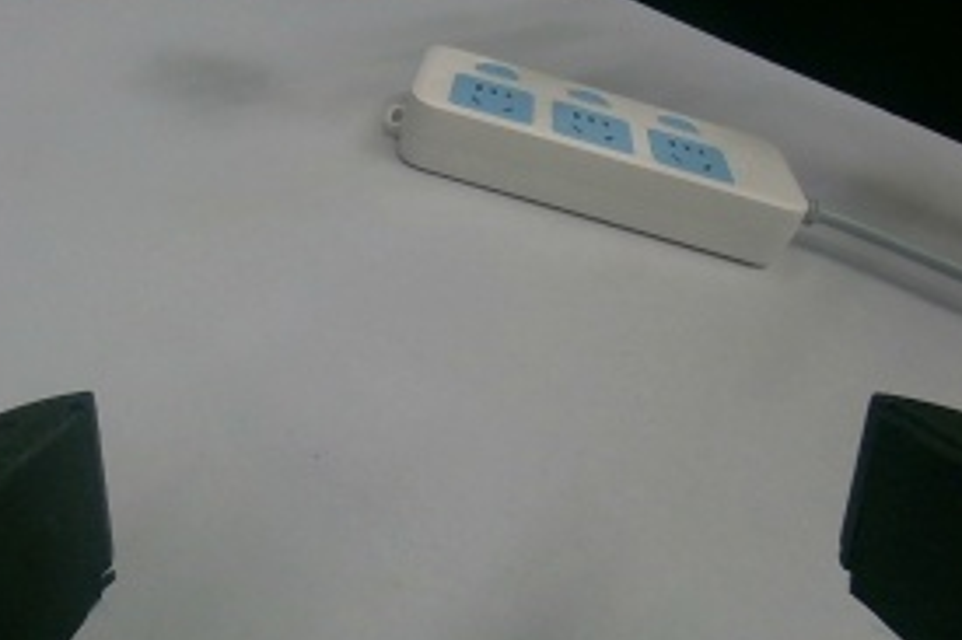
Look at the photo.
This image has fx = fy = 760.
what length is the power strip located at x=501, y=127
I need it in mm.
Answer:
165
If I'm looking through this camera, how far away is the power strip located at x=501, y=127, in mm?
Answer:
293
